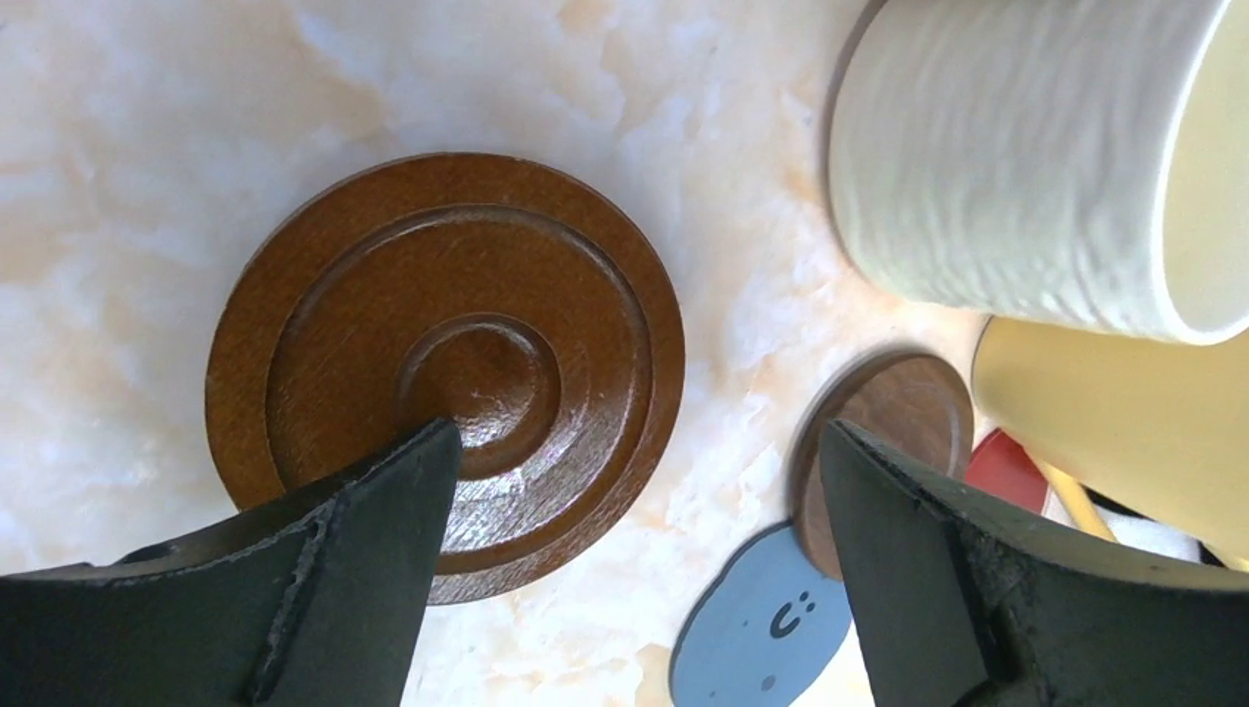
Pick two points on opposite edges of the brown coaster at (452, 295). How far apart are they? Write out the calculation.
True span ~ 10.7 cm
Edge pixels: (250, 265), (655, 466)
Span in pixels = sqrt((655 - 250)**2 + (466 - 265)**2) = 452 px
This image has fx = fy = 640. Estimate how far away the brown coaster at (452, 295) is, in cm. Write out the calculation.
Distance = focal length * true span / span in pixels = 640 * 10.7 / 452 = 15.2 cm
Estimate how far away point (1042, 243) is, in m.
0.140
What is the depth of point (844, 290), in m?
0.206
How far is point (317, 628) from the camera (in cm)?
8.6
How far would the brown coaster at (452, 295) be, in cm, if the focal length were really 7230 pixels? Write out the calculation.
Distance = focal length * true span / span in pixels = 7230 * 10.7 / 452 = 171.2 cm
